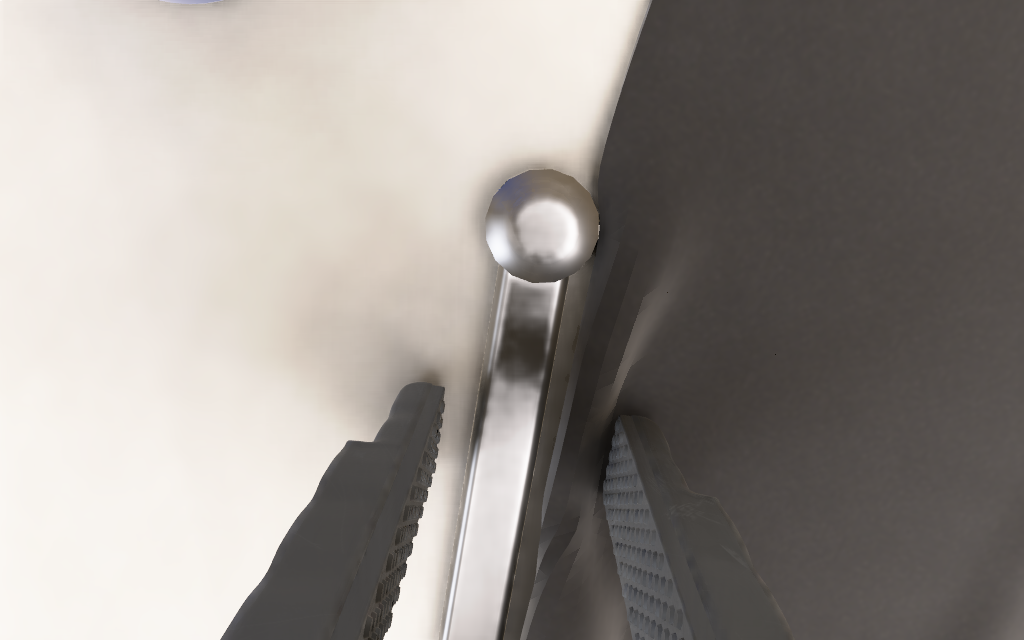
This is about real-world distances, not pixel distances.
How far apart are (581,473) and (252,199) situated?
0.109m

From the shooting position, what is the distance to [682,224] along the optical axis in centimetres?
18.6

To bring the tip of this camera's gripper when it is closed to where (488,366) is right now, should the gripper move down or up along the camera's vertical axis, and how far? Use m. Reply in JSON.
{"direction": "up", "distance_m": 0.021}

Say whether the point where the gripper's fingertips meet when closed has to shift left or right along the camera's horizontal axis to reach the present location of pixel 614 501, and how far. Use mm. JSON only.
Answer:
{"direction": "right", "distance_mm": 21}

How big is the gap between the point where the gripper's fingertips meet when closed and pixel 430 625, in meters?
0.063

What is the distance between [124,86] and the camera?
190 mm

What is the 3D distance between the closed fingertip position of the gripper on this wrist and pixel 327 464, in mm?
54

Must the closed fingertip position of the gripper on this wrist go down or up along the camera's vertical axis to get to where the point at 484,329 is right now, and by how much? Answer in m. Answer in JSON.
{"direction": "up", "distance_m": 0.030}

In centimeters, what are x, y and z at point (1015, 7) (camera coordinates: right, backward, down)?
(11.8, -18.1, -7.3)

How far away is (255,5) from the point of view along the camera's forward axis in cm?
18.6

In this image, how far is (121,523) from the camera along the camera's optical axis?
0.706ft

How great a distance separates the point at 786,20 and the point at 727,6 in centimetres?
1.4

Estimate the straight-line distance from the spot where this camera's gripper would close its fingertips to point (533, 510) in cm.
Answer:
2.2

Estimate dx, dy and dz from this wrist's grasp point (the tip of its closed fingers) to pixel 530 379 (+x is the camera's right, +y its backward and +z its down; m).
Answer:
(0.001, 0.009, -0.017)

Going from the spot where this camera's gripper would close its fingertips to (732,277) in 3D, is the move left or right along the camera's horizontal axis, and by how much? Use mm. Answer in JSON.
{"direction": "right", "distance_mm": 52}

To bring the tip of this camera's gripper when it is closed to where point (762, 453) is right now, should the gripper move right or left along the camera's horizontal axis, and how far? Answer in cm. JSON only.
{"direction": "right", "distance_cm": 6.3}

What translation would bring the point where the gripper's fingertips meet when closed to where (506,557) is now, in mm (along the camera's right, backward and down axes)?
(-5, -2, 31)

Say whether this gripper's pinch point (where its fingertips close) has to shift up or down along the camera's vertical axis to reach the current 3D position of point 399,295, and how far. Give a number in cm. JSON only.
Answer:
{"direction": "up", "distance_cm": 3.9}

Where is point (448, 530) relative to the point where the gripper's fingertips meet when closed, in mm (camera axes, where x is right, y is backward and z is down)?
(-21, -9, 26)

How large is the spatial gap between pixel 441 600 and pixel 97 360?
0.374 ft
